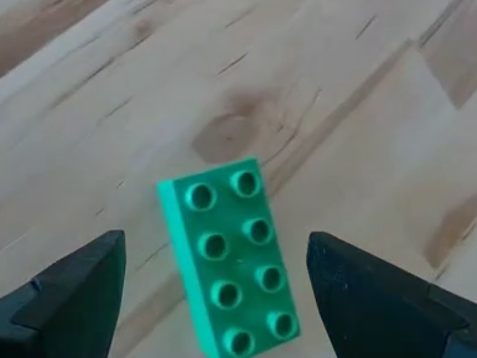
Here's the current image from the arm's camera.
Q: How far must the fingertips go to be at the green eight-stud block @ x=233, y=263?
A: About 2 centimeters.
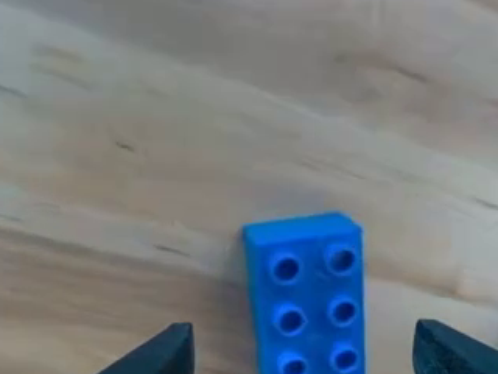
Q: How far must the fingertips go to be at the blue eight-stud block @ x=305, y=318?
A: About 4 centimeters.
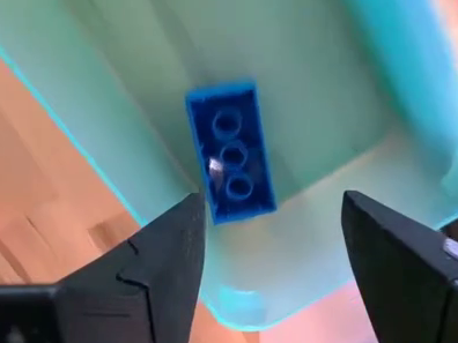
Q: How far must the fingertips go to be at the blue block @ x=231, y=154?
A: About 8 centimeters.
